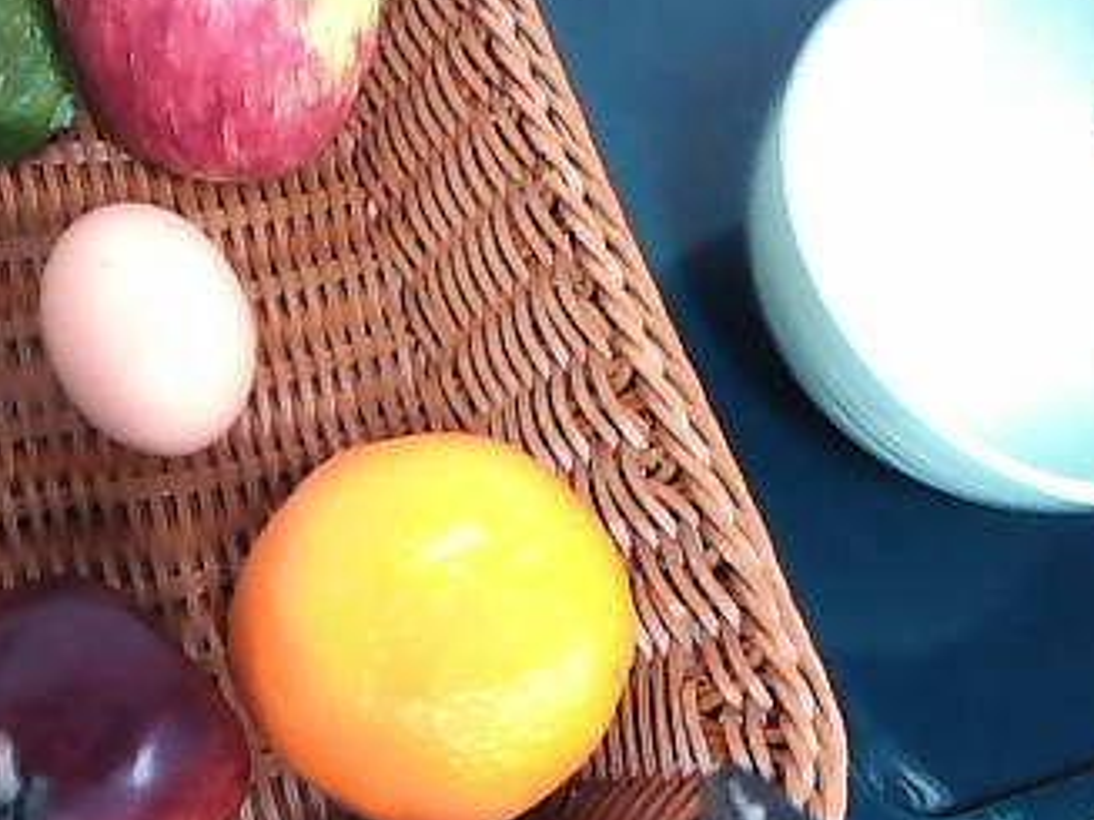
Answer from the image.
From the camera, how far is the dark maroon apple at x=128, y=738? 256 millimetres, roughly.
How far into the scene is the orange, counting from the camera? Its depth is about 272 millimetres.
More than 100 millimetres wide: is that true of the orange? (yes/no) no
